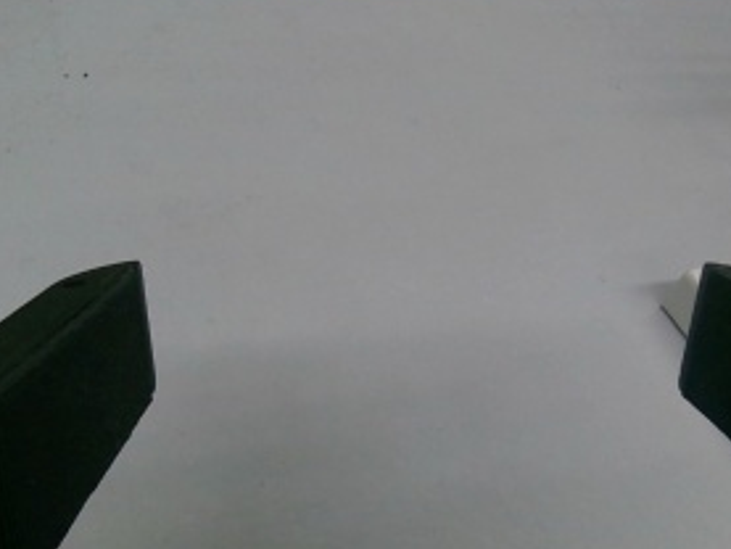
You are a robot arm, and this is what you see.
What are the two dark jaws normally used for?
Gripping and picking up objects
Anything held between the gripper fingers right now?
No, nothing between them
How far are the surface at (x=423, y=418) and the surface at (x=576, y=455) from each other?
4.7 centimetres
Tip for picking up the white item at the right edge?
Move right to centre it before closing
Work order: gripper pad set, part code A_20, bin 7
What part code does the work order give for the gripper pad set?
The part code is A_20.
Given the surface at (x=423, y=418) and the surface at (x=439, y=193), return the one farther from the camera.
The surface at (x=439, y=193)
How far off is the white block at (x=682, y=291) from the surface at (x=531, y=225)?
6.0 centimetres
